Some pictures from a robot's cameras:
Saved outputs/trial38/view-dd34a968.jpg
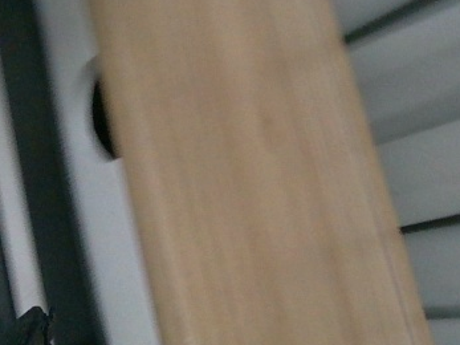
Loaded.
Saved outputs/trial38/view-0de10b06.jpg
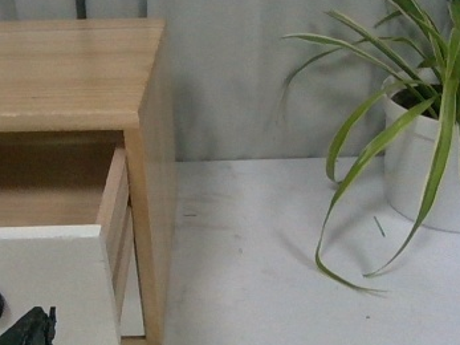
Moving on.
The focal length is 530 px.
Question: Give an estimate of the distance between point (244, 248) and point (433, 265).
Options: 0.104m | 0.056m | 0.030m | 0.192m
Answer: 0.192m

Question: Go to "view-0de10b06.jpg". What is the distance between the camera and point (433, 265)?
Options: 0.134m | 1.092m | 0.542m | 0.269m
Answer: 0.542m

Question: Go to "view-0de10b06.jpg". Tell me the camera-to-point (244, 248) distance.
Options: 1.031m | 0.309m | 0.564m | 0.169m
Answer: 0.564m

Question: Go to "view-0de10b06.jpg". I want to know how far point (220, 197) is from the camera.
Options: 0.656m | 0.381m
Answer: 0.656m

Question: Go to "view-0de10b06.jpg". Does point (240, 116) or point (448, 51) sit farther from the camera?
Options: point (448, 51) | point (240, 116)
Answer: point (240, 116)

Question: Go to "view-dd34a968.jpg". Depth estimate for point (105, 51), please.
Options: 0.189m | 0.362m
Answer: 0.189m

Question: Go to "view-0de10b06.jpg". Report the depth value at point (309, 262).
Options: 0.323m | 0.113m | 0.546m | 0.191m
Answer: 0.546m

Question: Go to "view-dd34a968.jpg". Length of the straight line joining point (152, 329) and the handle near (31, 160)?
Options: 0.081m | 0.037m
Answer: 0.081m

